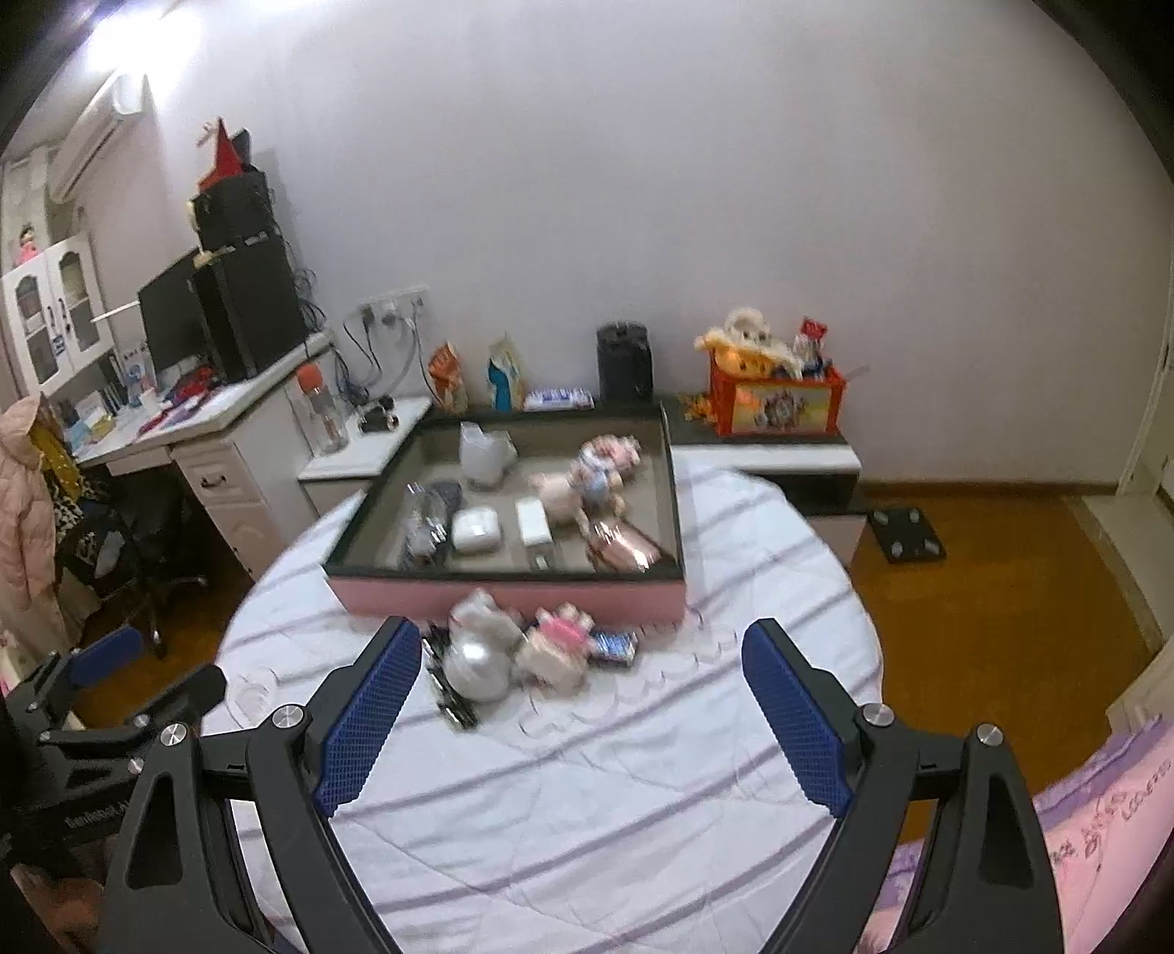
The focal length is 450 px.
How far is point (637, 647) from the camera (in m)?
0.30
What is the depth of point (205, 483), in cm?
91.8
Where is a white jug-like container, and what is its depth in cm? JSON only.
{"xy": [486, 455], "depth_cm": 44.2}
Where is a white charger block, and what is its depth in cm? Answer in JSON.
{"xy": [475, 528], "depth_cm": 38.6}
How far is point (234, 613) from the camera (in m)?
1.28
